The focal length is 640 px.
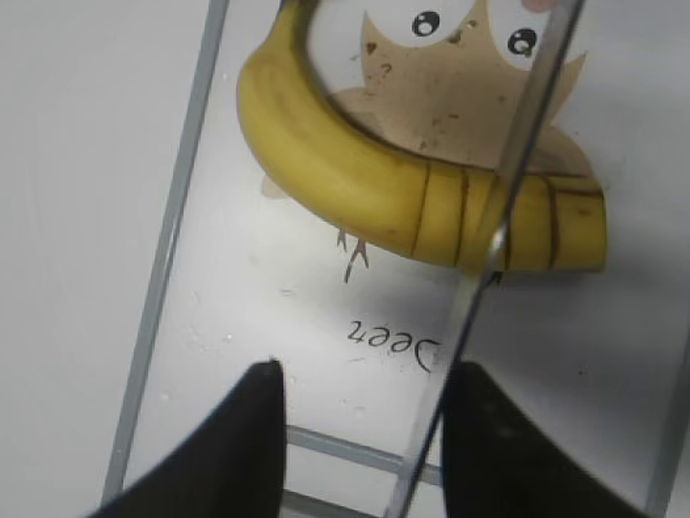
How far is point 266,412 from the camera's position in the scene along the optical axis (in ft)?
0.329

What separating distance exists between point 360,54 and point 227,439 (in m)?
0.200

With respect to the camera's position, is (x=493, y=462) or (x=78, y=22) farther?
(x=78, y=22)

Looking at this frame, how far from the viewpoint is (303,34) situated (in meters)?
0.252

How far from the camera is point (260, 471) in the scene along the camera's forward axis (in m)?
0.097

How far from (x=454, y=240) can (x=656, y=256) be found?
0.270 feet

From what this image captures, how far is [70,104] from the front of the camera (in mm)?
280

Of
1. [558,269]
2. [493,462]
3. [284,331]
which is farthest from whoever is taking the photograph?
[284,331]

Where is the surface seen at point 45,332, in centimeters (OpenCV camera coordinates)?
(-13.2, 3.2, 28.9)

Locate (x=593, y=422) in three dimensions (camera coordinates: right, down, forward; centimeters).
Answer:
(9.8, 6.4, 25.6)

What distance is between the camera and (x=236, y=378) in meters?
0.274

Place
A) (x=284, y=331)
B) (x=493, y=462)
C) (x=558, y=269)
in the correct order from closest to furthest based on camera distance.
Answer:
(x=493, y=462) < (x=558, y=269) < (x=284, y=331)

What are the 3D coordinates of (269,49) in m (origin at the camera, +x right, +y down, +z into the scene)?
(-0.028, -0.079, 0.240)

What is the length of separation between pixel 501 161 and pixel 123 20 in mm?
169

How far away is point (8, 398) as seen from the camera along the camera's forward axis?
0.965 ft

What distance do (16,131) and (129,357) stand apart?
0.110 metres

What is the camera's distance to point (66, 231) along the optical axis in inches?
11.20

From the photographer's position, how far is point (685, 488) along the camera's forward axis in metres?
0.258

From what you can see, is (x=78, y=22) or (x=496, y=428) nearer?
(x=496, y=428)

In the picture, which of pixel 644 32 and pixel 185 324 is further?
pixel 185 324

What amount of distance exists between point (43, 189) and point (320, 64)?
0.438 feet

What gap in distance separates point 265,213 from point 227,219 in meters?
0.017

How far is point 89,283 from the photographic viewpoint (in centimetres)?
28.5
